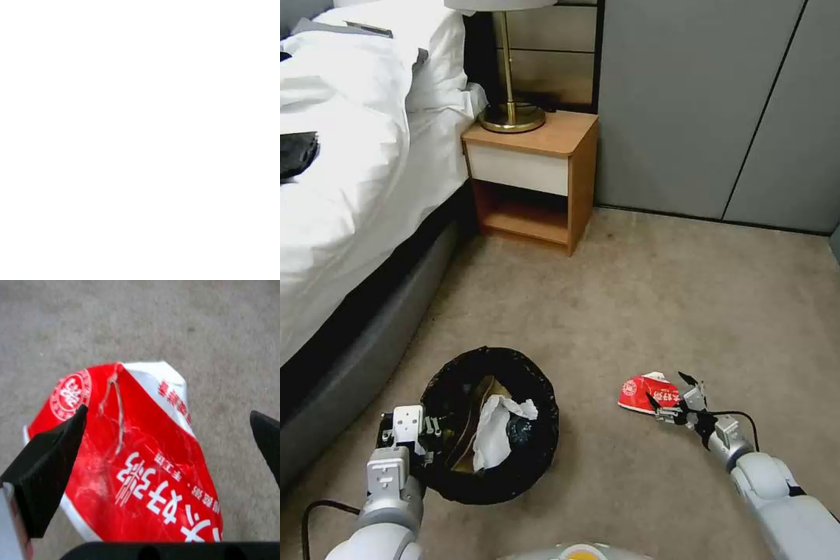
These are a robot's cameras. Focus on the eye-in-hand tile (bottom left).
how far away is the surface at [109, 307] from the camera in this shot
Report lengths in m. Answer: 0.339m.
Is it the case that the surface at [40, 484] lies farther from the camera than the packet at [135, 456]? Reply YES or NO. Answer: NO.
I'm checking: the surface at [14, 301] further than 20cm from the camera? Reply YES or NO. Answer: YES.
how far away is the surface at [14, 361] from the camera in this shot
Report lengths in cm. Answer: 25.2cm.
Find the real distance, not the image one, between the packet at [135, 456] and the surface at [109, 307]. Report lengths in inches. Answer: 10.3in.
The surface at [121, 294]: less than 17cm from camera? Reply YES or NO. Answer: NO.
